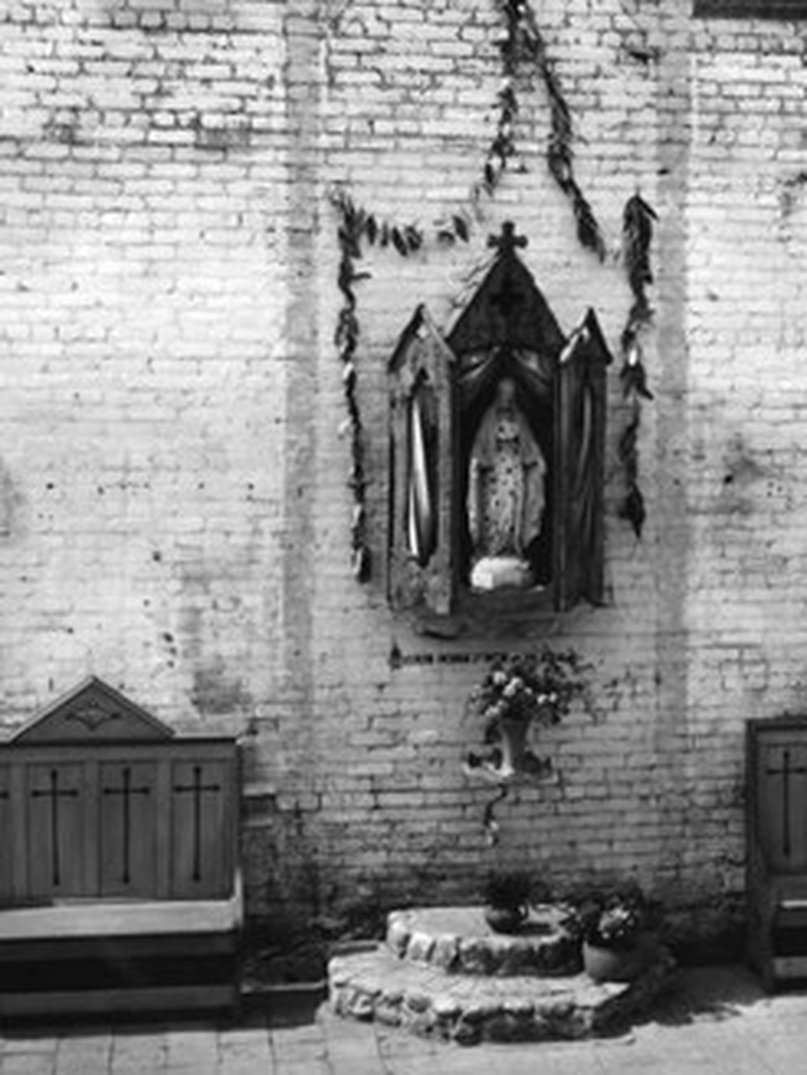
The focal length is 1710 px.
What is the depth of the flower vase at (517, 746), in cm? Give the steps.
Opposite edges: (517, 719), (520, 775)
Actual size ≈ 24.0 cm
Apparent size = √((520 − 517)² + (775 − 719)²) = 56 px
Depth = focal length × actual size / apparent size = 1710 × 24.0 / 56 = 732.9 cm
